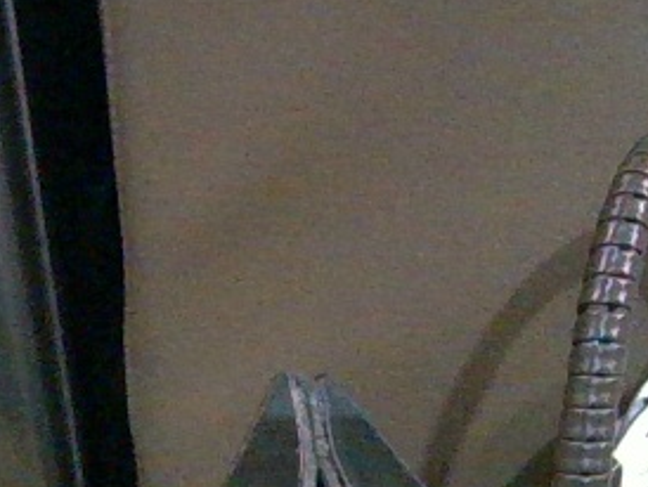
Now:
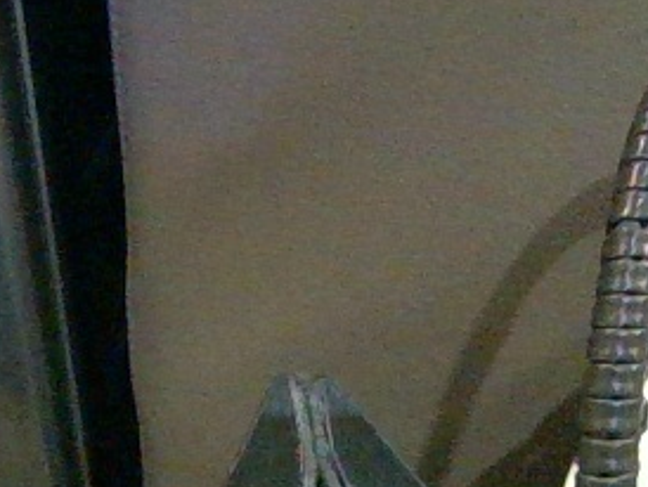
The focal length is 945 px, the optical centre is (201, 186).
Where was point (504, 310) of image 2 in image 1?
[491, 357]
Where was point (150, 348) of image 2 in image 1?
[147, 388]
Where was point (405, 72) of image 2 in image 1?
[397, 133]
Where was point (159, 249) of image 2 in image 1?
[157, 295]
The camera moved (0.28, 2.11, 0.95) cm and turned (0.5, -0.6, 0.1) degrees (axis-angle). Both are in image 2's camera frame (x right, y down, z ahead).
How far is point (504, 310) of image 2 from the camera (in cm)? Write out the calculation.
Same point in image 1: (491, 357)
Lens distortion: small
With the camera's turn undone = (491, 357) rotated by (-0.5, 0.6, -0.1) degrees = (503, 366)
Parallax in y = 366 - 310 = 56 px
Pixels from centre = 366 - 186 = 180 px
Depth = (focal length * move down - pixels from centre * move ahead) / parallax = (945 * 2.11 - 180 * 0.95) / 56 = (1993.95 - 171) / 56 = 1822.95 / 56 = 32.6 cm
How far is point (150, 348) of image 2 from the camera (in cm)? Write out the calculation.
Same point in image 1: (147, 388)
Lens distortion: small
With the camera's turn undone = (147, 388) rotated by (-0.5, 0.6, -0.1) degrees = (157, 397)
Parallax in y = 397 - 348 = 49 px
Pixels from centre = 397 - 186 = 211 px
Depth = (focal length * move down - pixels from centre * move ahead) / parallax = (945 * 2.11 - 211 * 0.95) / 49 = (1993.95 - 200.45) / 49 = 1793.5 / 49 = 36.6 cm
